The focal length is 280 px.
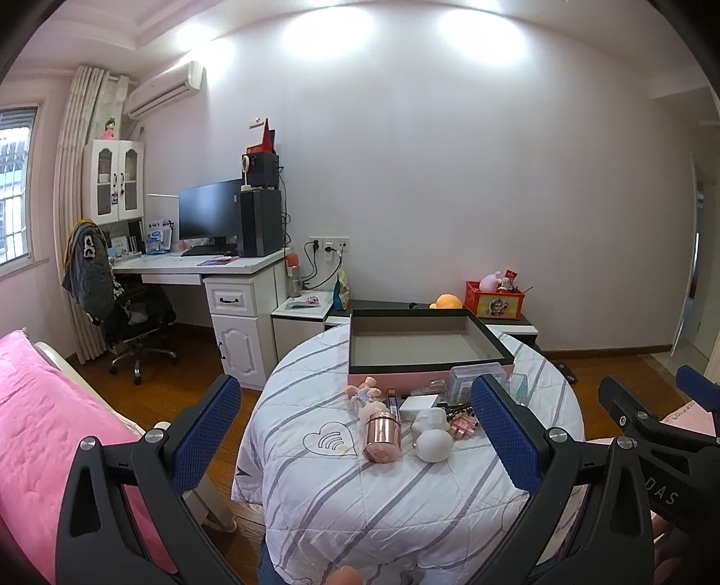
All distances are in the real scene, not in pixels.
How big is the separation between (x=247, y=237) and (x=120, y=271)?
3.290ft

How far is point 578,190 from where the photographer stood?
1301mm

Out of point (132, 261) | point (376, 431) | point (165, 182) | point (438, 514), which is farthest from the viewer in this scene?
point (165, 182)

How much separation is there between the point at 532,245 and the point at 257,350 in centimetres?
175.5

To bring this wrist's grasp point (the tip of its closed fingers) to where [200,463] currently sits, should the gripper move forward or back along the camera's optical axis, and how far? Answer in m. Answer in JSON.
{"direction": "back", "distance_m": 0.062}

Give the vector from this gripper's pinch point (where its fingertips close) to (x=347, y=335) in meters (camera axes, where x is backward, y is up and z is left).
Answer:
(-0.489, -0.053, 0.013)

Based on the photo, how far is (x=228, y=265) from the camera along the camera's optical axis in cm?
128.5

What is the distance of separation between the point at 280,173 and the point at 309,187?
0.220 meters

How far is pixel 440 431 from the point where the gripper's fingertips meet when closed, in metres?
0.234

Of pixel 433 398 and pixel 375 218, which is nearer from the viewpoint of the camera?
pixel 433 398

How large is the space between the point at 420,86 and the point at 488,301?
1361mm

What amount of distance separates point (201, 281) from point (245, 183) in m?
0.576

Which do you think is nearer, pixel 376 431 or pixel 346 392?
pixel 376 431

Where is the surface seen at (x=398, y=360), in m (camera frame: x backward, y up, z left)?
(-0.512, -0.122, -0.086)

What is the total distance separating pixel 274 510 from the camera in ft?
0.840

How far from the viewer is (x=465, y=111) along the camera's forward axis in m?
1.312

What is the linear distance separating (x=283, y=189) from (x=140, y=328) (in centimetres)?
129.7

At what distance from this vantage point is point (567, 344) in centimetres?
161.7

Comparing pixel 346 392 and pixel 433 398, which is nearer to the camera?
pixel 433 398

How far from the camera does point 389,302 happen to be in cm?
170.2

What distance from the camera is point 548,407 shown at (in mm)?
344

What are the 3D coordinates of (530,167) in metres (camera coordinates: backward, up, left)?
(-1.340, 0.807, -1.110)

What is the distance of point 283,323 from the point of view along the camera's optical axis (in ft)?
4.798

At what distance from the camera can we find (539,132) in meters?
1.248

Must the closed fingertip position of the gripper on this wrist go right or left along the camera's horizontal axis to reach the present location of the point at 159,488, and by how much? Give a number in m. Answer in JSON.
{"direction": "left", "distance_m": 0.047}

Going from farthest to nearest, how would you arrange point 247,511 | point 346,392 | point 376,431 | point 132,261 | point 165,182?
point 165,182 > point 132,261 > point 247,511 > point 346,392 > point 376,431

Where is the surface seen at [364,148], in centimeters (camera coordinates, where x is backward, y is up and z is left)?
(-148.3, 87.4, -6.6)
